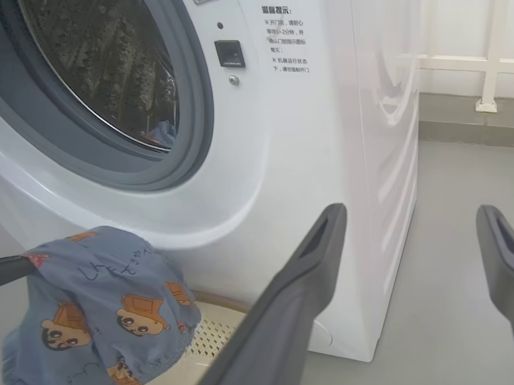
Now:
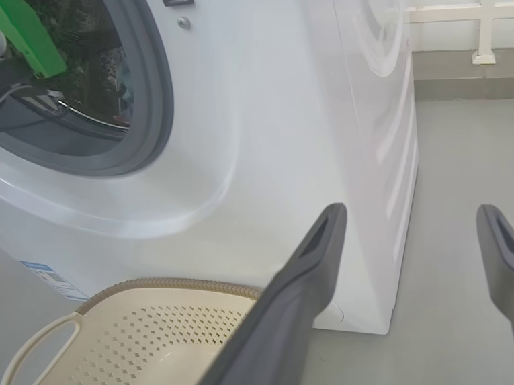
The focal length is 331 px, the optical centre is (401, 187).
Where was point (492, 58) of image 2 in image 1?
[494, 107]
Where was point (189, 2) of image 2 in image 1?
[242, 66]
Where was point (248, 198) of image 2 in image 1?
[263, 224]
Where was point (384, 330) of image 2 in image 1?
[369, 358]
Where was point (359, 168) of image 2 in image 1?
[363, 207]
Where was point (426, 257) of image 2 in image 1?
[415, 291]
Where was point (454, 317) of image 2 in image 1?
[436, 351]
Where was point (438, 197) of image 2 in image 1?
[432, 234]
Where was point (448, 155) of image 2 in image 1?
[445, 195]
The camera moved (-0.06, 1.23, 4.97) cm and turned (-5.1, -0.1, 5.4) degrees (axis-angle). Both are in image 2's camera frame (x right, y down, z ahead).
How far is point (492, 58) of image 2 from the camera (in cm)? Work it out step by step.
In image 1: (494, 107)
Lens distortion: small
Corrected for the turn = (494, 107) rotated by (5.1, 0.1, -5.4) degrees = (488, 66)
Parallax in y = 66 - 58 = 8 px, too small to triangulate
Depth by eye ≈ 111.6 cm
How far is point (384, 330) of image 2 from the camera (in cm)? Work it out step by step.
In image 1: (369, 358)
Lens distortion: small
Corrected for the turn = (369, 358) rotated by (5.1, 0.1, -5.4) degrees = (385, 324)
Parallax in y = 324 - 330 = -6 px, too small to triangulate
Depth by eye ≈ 46.9 cm
